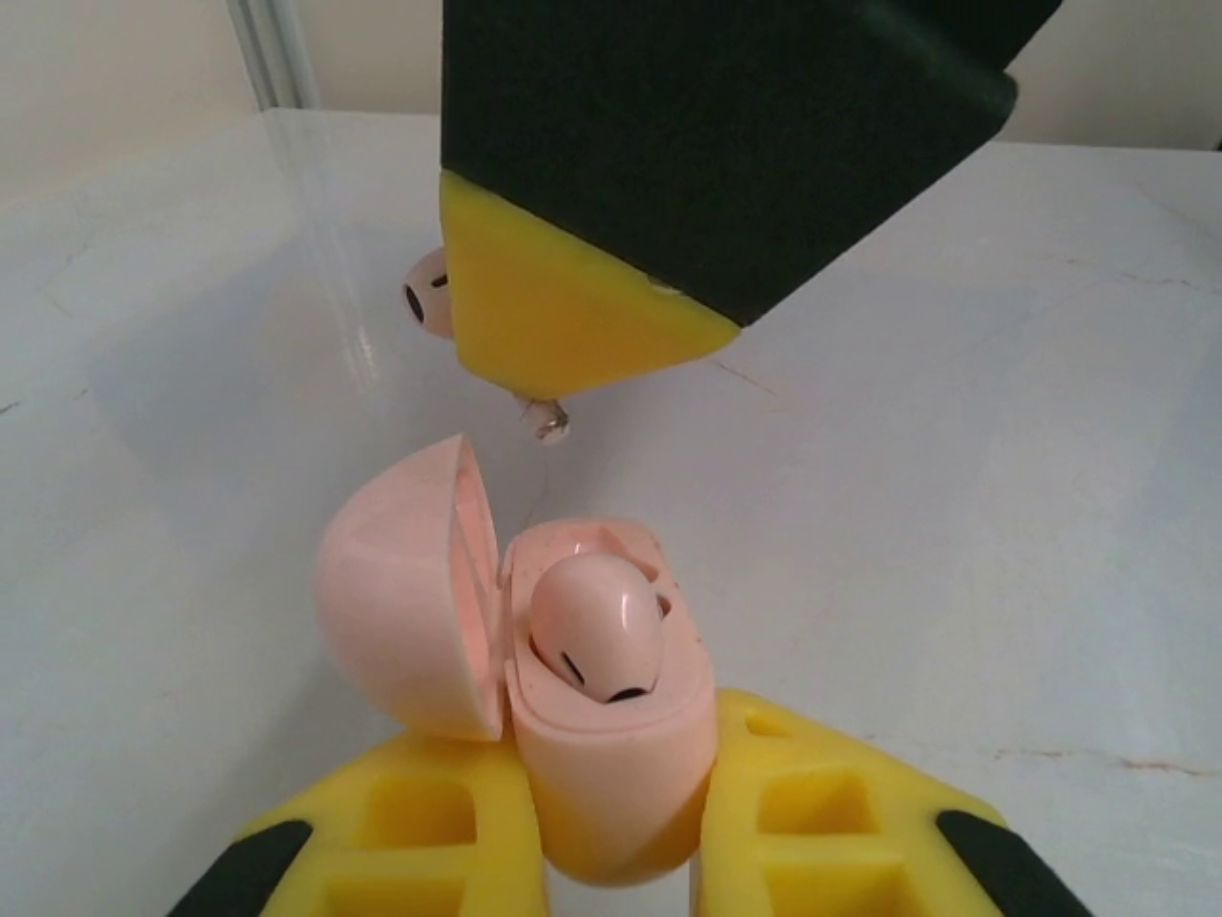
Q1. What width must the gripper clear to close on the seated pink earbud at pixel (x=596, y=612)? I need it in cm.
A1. 1.3 centimetres.

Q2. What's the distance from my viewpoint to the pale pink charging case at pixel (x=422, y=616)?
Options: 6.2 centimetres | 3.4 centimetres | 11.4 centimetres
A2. 6.2 centimetres

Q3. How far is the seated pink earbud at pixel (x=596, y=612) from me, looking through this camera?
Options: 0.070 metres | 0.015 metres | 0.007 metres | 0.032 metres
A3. 0.070 metres

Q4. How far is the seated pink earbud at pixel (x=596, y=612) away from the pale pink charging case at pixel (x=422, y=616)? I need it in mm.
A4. 16 millimetres.

